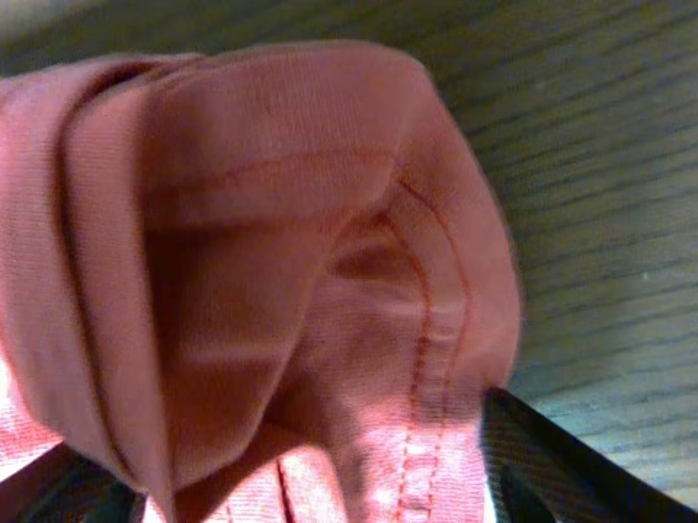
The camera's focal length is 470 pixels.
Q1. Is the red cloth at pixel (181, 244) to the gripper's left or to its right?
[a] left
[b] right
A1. [a] left

